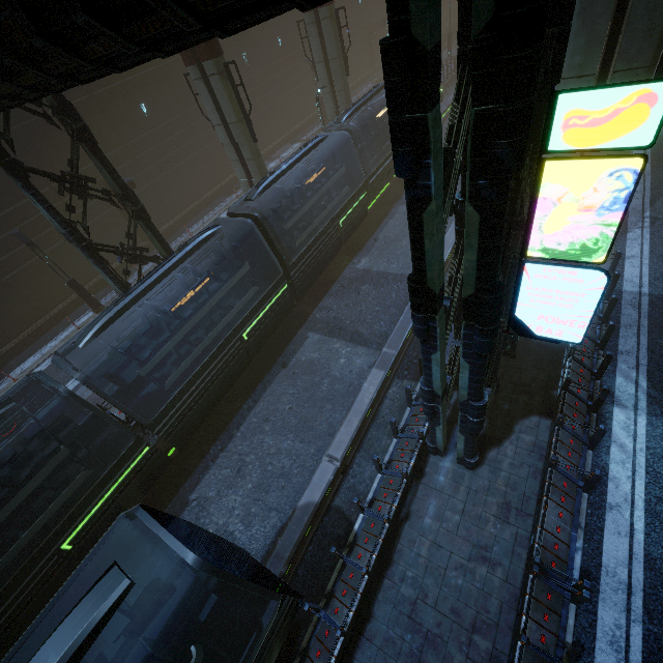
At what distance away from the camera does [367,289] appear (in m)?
17.4

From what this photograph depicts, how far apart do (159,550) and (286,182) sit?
25.3 meters

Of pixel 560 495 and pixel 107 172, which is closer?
pixel 560 495

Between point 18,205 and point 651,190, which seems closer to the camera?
point 651,190

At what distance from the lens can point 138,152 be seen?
81.5 ft

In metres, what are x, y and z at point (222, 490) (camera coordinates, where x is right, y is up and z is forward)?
(-3.97, -5.77, 12.03)

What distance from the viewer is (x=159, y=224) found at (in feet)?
90.1

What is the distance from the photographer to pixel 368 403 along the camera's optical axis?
12055mm

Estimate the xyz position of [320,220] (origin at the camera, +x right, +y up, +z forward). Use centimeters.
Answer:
(-54, 555, 1653)

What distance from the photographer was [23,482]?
8719mm

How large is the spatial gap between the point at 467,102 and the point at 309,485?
10474 mm

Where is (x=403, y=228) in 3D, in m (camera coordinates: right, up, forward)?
(4.42, 6.33, 20.34)

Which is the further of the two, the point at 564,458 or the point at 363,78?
the point at 363,78

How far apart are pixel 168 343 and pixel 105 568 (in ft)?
26.1

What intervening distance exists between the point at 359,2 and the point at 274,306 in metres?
50.3

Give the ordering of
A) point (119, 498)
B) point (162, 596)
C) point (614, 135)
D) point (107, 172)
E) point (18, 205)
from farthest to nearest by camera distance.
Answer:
point (18, 205) > point (107, 172) > point (119, 498) > point (162, 596) > point (614, 135)

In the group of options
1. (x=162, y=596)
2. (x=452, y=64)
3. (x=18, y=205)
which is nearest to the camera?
(x=162, y=596)

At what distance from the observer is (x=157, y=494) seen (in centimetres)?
1257

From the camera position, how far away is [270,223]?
52.0 feet

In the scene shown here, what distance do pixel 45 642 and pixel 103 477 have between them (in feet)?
20.1

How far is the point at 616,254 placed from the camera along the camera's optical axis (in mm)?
11758

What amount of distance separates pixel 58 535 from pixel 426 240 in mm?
12251

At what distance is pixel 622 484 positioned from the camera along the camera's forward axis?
8.30 metres
